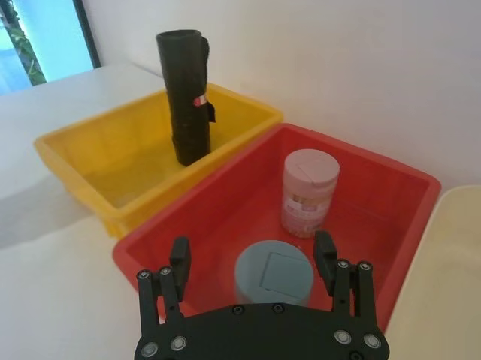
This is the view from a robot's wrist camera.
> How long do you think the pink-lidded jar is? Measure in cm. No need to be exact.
9 centimetres
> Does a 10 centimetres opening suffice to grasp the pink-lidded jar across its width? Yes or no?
Yes
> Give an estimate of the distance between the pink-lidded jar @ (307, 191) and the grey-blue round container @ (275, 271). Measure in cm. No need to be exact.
10 centimetres
